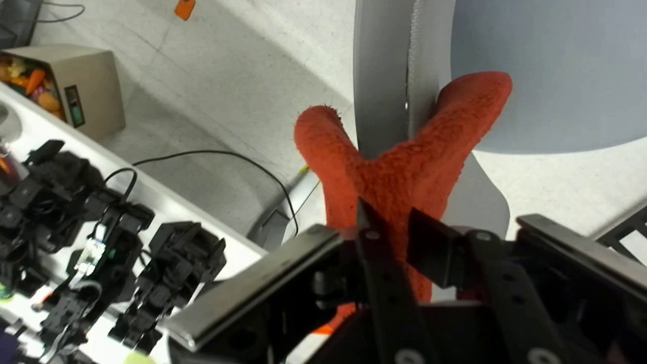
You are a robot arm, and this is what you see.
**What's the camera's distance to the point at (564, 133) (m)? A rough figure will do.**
0.67 m

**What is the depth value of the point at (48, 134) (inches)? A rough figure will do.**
27 in

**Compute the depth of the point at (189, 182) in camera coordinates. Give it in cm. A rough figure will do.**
141 cm

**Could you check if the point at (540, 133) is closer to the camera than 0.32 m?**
No

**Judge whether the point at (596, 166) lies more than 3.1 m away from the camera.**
No

